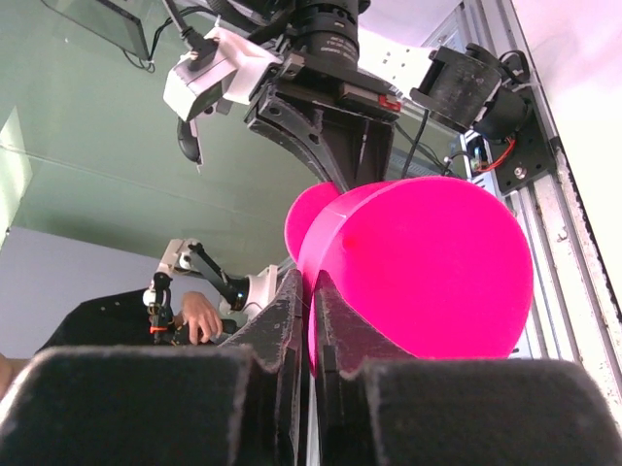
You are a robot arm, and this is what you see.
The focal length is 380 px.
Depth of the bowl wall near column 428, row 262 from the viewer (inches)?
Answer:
6.7 inches
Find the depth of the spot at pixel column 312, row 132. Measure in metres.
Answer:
0.260 metres
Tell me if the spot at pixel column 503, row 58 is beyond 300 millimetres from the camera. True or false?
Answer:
True
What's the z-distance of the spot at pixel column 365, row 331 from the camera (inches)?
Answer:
3.4 inches
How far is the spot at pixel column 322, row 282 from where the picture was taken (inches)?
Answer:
4.9 inches
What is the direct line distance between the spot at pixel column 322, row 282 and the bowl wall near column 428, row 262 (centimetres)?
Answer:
6.6 centimetres
